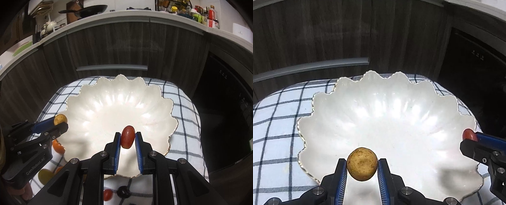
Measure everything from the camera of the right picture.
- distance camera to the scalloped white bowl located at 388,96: 311mm.
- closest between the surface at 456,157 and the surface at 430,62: The surface at 456,157.
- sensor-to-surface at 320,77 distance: 650mm.
